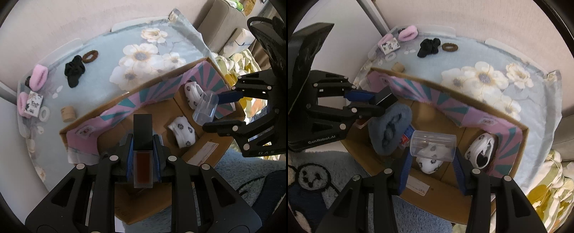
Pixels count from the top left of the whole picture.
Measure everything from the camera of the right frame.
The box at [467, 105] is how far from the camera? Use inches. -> 5.7 inches, roughly.
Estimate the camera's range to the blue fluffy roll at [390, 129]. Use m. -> Estimated at 0.177 meters.
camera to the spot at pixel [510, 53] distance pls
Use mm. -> That's 230 millimeters.
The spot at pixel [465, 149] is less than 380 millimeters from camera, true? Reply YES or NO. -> YES
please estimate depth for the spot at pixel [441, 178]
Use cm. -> Its depth is about 20.3 centimeters.
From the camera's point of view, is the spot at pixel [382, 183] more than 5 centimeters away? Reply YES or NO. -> YES
